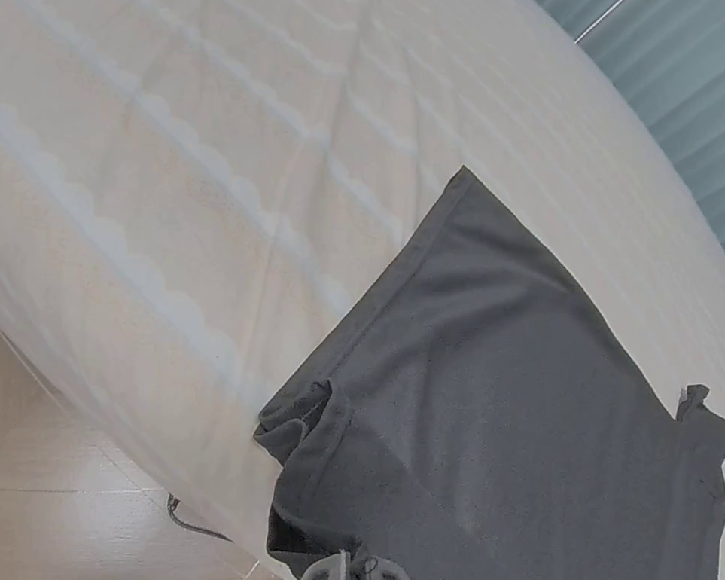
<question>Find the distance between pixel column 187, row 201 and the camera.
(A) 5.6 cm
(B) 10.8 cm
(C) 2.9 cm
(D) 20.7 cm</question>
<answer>D</answer>
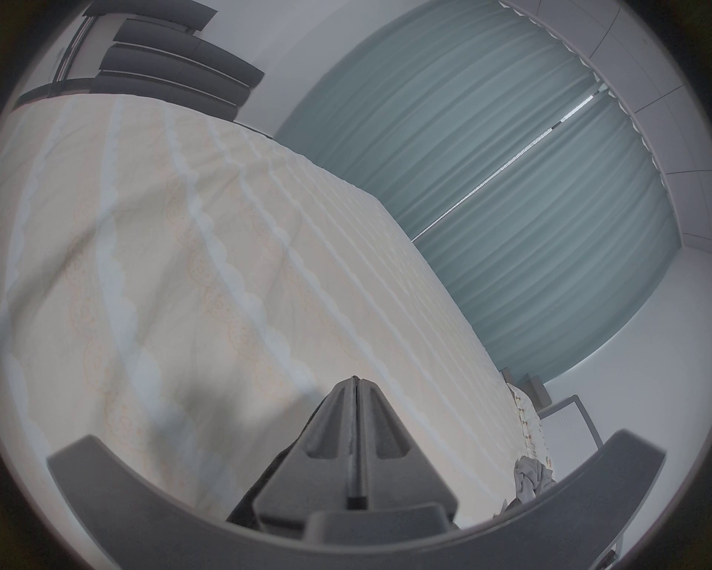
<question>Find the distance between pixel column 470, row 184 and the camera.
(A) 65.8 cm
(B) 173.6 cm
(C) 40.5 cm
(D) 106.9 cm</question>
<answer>D</answer>
